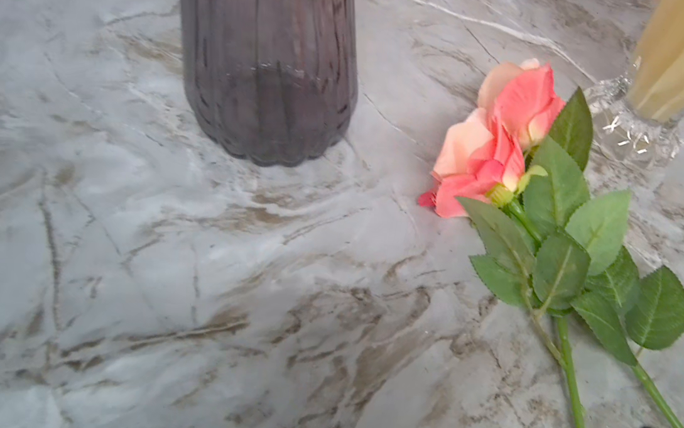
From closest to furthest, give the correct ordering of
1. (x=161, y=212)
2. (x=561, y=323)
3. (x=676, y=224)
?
(x=561, y=323) → (x=161, y=212) → (x=676, y=224)

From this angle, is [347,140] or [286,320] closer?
[286,320]

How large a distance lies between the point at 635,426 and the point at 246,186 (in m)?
0.26

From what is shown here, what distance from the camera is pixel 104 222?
0.25 meters

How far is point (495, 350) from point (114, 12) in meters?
0.34

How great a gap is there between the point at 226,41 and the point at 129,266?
0.385 feet

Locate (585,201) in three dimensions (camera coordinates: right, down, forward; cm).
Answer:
(14.2, -0.6, 22.4)

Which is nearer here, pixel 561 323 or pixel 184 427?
pixel 184 427

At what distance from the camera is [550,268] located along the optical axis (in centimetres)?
21.9

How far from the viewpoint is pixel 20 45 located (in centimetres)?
31.0

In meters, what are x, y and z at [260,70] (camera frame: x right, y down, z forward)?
(-0.039, -0.069, 0.228)

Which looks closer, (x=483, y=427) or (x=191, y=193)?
(x=483, y=427)

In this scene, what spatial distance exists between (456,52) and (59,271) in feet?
1.00

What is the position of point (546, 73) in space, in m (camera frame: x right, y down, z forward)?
(0.136, -0.087, 0.260)

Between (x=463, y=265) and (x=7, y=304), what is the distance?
0.748 ft

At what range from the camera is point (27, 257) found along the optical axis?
23.9 cm

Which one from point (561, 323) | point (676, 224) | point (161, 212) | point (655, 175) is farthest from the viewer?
point (655, 175)

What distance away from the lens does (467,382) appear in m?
0.22

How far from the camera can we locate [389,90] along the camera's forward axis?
1.058ft

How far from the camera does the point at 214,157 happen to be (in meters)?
0.28

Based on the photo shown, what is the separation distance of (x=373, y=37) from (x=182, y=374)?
268mm

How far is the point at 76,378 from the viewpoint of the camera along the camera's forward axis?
212mm

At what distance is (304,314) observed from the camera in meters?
0.23
